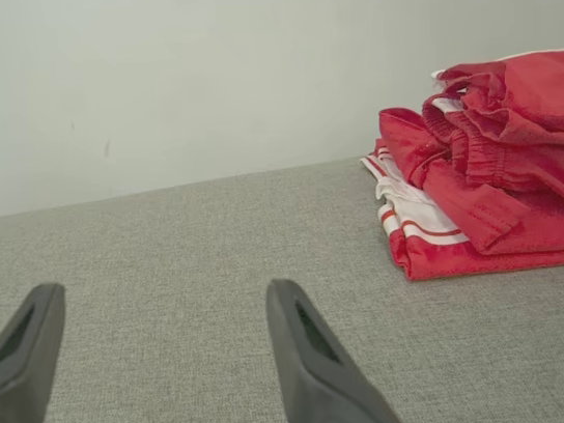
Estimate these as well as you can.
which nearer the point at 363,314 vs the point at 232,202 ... point at 363,314
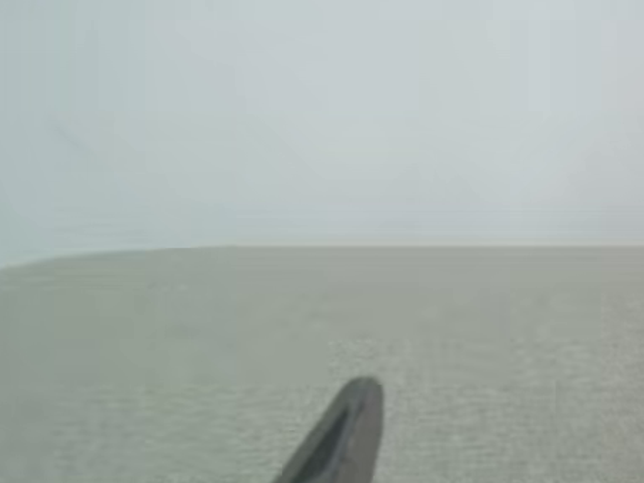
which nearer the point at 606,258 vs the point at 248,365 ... point at 248,365
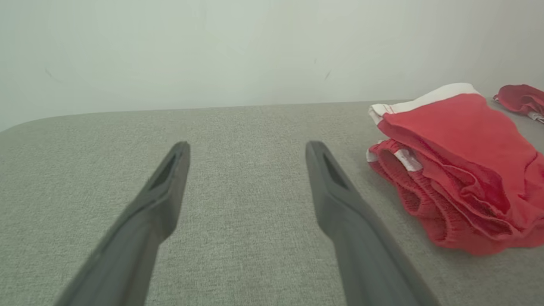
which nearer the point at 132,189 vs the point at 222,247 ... point at 222,247
